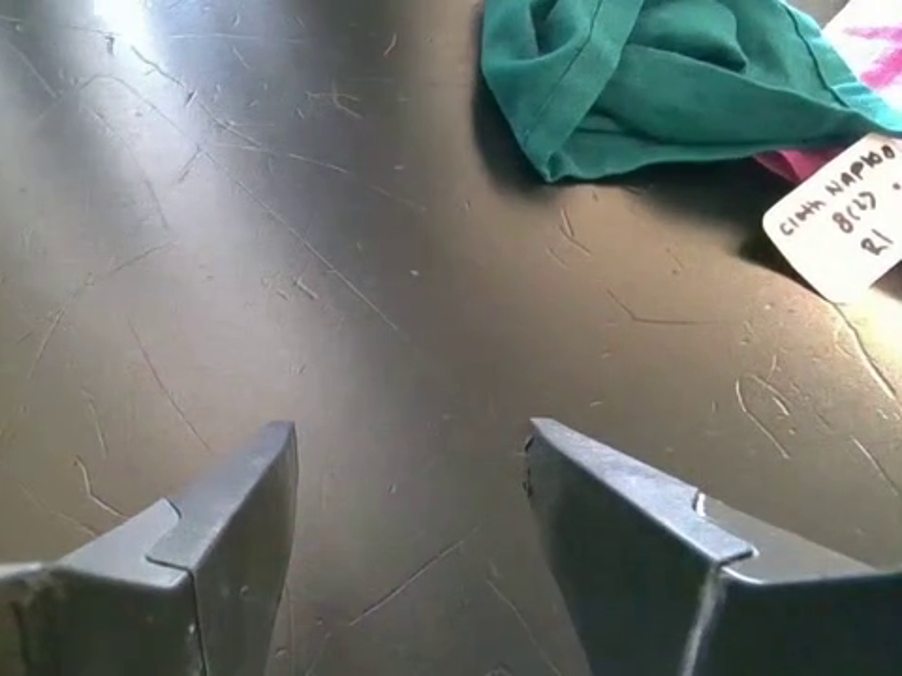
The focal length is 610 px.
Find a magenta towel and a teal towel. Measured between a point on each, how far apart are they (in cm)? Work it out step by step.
Magenta towel: pixel (889, 34), depth ≈ 22.2 cm
Teal towel: pixel (636, 83), depth ≈ 18.9 cm
Gap in the image plane ≈ 11.3 cm
Depth gap = 22.2 - 18.9 = 3.3 cm
Total distance = √(gap in the image plane² + depth gap²) = √(11.3² + 3.3²) = 11.8 cm
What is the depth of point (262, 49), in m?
0.231
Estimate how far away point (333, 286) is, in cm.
17.8
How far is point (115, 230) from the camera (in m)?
0.188
